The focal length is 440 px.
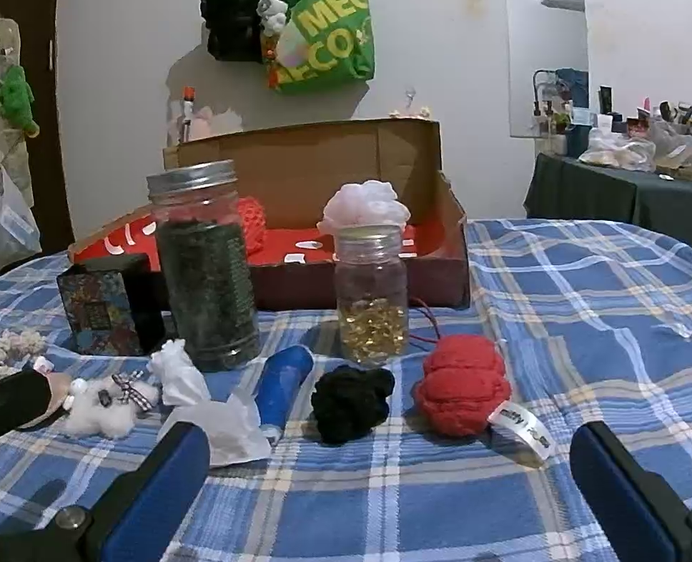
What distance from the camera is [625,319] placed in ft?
0.906

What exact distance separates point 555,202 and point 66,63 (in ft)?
6.191

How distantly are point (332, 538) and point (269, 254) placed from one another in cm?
36.5

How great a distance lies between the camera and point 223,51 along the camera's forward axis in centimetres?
120.4

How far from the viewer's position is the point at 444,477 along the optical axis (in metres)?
0.165

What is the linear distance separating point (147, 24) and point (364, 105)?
878 millimetres

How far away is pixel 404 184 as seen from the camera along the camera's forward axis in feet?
1.774

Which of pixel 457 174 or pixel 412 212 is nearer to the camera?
pixel 412 212

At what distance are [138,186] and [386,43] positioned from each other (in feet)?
3.351

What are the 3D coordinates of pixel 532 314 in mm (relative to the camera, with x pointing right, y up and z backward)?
(138, -24, -304)

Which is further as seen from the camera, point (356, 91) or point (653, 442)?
point (356, 91)

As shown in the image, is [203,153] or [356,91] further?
[356,91]

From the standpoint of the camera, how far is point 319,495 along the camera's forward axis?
0.165m

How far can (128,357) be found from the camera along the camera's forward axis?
285 mm

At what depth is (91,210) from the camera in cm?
156.1

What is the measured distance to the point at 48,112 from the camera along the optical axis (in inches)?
53.78

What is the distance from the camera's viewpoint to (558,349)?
0.238m

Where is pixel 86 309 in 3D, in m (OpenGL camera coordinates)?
(-0.191, -0.018, -0.282)

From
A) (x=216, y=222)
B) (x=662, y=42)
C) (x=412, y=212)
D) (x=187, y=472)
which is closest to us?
(x=187, y=472)

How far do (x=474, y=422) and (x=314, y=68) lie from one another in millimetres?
1228

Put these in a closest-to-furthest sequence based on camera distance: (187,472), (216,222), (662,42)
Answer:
(187,472) → (216,222) → (662,42)

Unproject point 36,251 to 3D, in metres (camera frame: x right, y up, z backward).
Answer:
(-1.034, 0.109, -1.190)

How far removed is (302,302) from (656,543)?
0.293m
